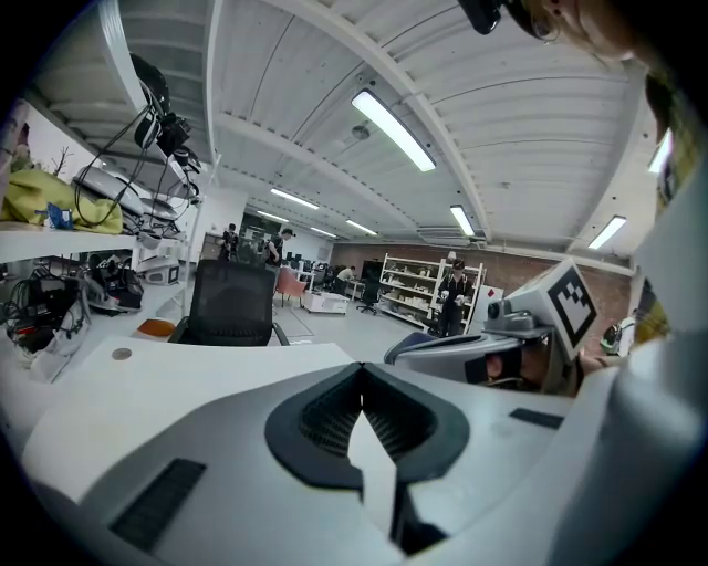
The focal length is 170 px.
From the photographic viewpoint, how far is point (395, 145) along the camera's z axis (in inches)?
74.59

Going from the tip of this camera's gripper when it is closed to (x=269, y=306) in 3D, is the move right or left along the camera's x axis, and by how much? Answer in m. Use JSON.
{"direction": "left", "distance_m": 0.577}

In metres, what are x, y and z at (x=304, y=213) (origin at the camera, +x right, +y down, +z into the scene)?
(-1.744, -2.182, 5.059)

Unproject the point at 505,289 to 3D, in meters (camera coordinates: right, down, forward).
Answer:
(3.571, 0.197, 3.317)

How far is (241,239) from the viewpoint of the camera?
192.47 inches

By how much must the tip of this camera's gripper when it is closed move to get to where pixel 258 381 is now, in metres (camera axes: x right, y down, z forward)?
(-0.265, 0.206, 0.243)

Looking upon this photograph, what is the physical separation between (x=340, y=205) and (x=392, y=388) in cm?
490.9

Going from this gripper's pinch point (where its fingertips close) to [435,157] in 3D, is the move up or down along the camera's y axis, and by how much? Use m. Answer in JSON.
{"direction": "up", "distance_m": 1.777}

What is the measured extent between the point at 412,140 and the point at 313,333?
290.4 cm

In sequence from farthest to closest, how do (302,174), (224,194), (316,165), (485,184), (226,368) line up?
(224,194)
(302,174)
(316,165)
(485,184)
(226,368)

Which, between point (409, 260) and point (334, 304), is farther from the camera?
point (409, 260)

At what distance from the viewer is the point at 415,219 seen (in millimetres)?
4263

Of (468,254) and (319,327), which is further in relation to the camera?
(468,254)

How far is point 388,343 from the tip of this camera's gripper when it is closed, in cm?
310.0

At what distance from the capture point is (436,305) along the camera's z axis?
13.374 ft

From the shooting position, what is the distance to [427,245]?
4.681 meters

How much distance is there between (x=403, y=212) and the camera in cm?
406.2

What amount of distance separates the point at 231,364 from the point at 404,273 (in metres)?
4.805

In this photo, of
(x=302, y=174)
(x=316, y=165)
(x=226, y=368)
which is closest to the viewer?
(x=226, y=368)

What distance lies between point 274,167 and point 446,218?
4.089m

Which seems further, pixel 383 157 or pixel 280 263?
pixel 280 263

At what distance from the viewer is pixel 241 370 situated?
0.366m

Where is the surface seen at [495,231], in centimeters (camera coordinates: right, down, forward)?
(330.6, -120.3, 331.0)

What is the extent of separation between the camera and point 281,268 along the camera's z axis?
342.6 centimetres

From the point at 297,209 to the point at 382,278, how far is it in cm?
347.8

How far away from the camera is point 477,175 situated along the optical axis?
6.238 feet

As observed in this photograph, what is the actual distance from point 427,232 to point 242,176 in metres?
5.207
